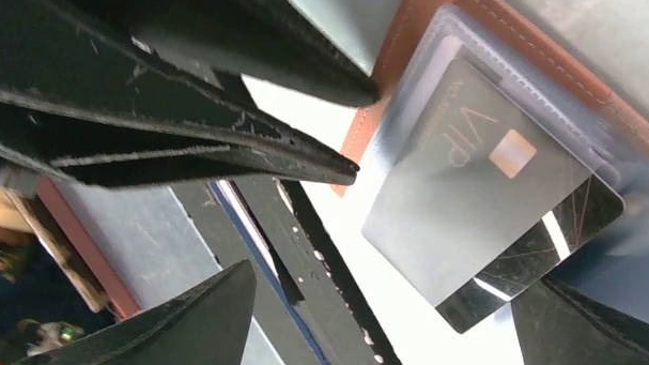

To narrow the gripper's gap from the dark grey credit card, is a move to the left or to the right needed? right
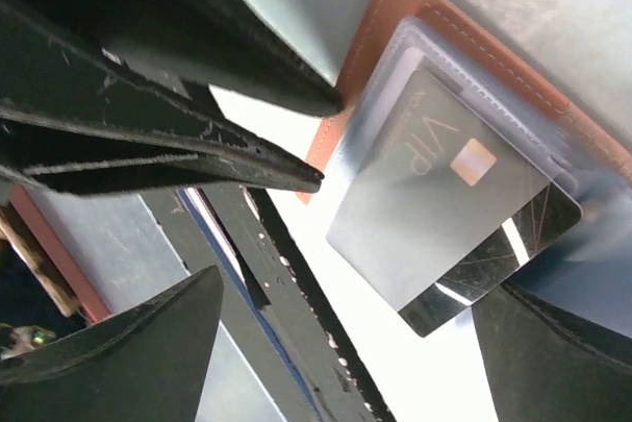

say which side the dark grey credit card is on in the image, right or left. right
